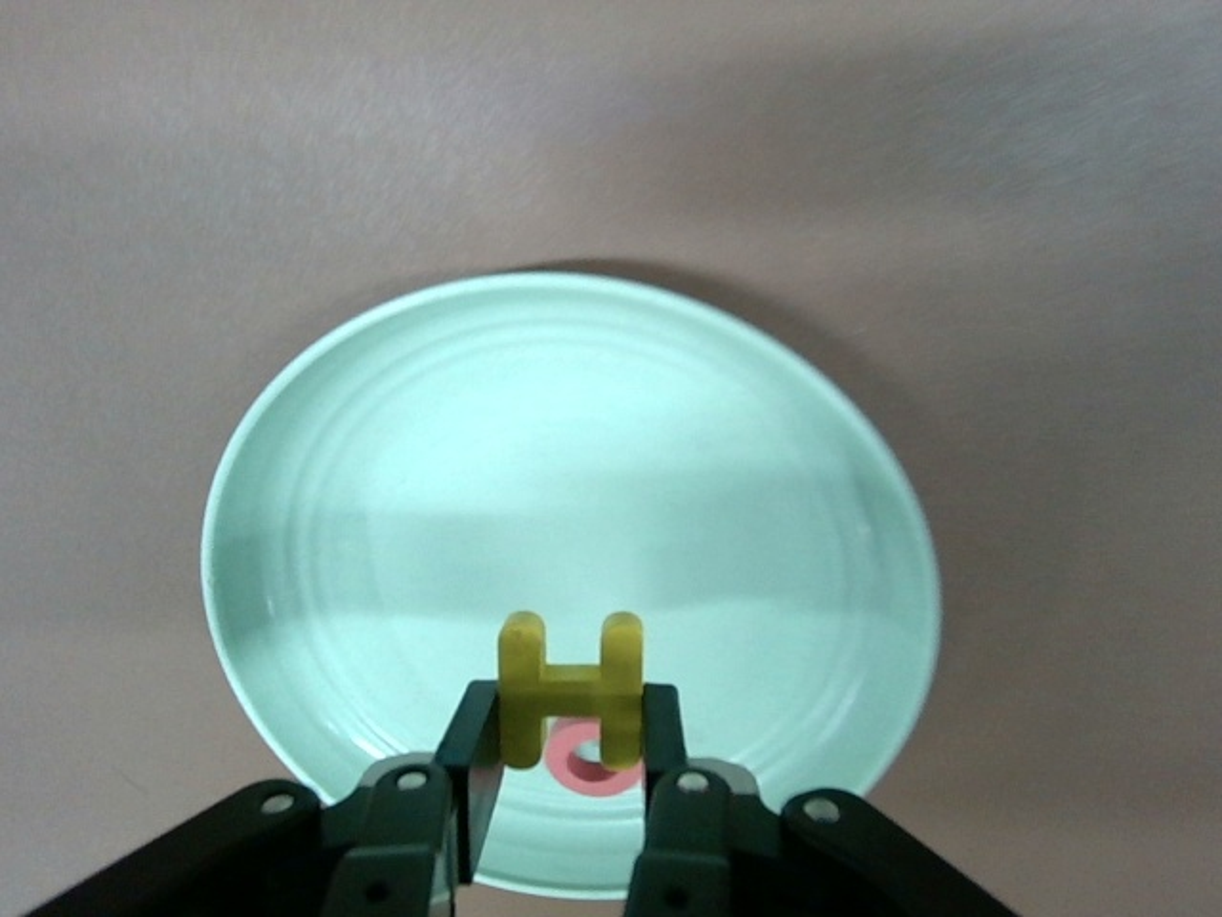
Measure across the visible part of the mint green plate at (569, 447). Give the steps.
Actual span ≈ 18.7 cm
Edge pixels: (203, 533), (928, 543)
Span in the image = √((928 − 203)² + (543 − 533)²) = 725 px
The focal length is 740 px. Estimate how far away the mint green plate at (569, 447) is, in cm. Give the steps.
Distance from the camera = focal length × actual span ÷ span in the image = 740 × 18.7 ÷ 725 = 19.1 cm
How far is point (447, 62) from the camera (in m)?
0.172
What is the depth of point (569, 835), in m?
0.247
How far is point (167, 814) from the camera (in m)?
0.279
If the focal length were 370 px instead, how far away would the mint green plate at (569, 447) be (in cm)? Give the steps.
Distance from the camera = focal length × actual span ÷ span in the image = 370 × 18.7 ÷ 725 = 9.5 cm
